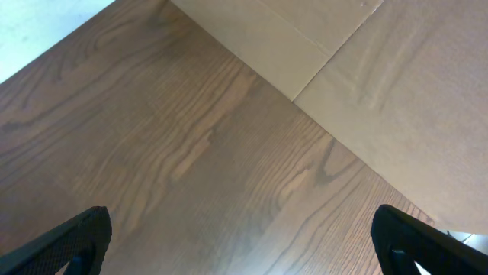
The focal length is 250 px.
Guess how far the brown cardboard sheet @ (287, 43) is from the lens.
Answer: Approx. 39.0 centimetres.
